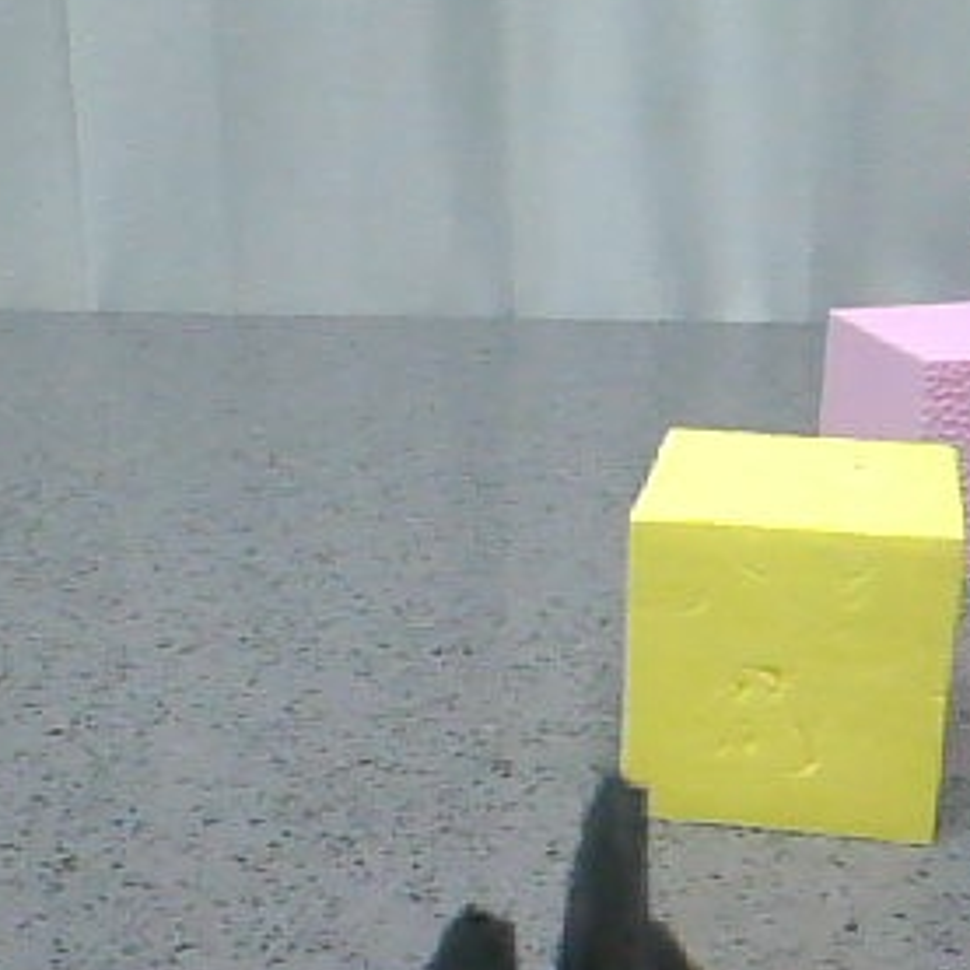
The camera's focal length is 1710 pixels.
grip width for the yellow cube near [796, 562]: 6 cm
lens-to-yellow cube near [796, 562] distance: 31 cm
